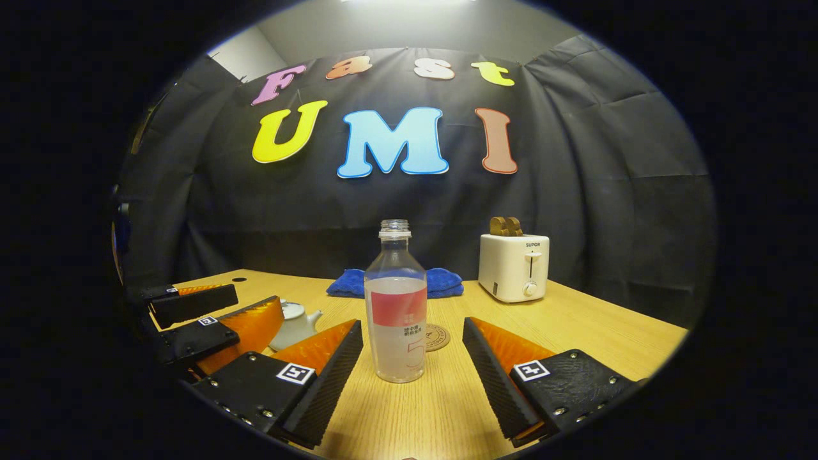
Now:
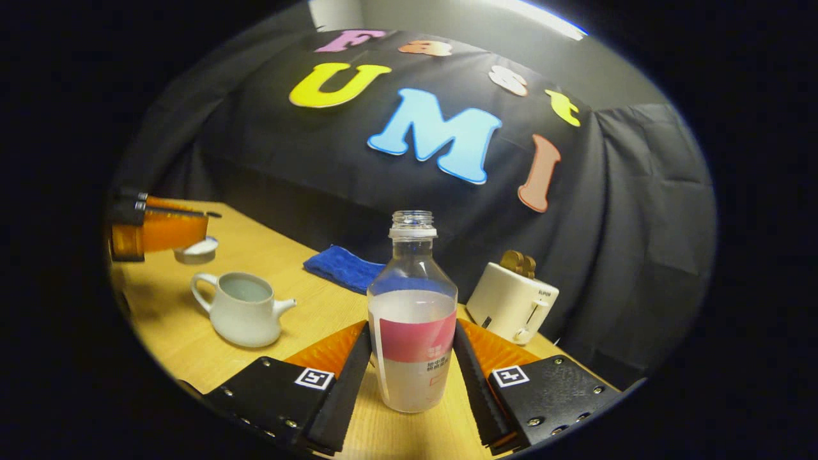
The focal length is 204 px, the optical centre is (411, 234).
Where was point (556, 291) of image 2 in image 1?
[545, 239]
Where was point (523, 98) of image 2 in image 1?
[453, 80]
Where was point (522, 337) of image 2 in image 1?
[532, 291]
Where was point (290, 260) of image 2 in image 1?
[315, 293]
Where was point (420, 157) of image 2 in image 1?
[386, 170]
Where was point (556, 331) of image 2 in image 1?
[579, 275]
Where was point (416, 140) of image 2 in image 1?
[376, 157]
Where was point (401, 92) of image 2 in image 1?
[346, 119]
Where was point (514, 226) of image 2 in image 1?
[494, 195]
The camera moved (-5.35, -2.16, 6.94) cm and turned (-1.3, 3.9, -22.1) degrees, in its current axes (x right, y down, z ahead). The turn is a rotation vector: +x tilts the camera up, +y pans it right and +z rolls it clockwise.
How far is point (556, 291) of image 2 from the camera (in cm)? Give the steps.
Match in image 1: (545, 239)
Lens distortion: too large to triangulate
Depth by eye ≈ 32.8 cm
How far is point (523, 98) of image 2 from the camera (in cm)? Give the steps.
Match in image 1: (453, 80)
Lens distortion: too large to triangulate
Depth by eye ≈ 55.2 cm
